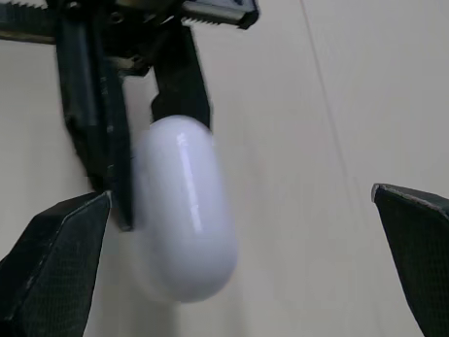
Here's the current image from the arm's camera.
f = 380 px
### How far should the jaws open to grab the glossy white oval earbud case at <183, 243>? No need to be exact. Write numbers in words.
Three centimetres.

### What is the true length of the glossy white oval earbud case at <183, 243>, not its size in pixels? No need to be exact. Write numbers in words.
Five centimetres.

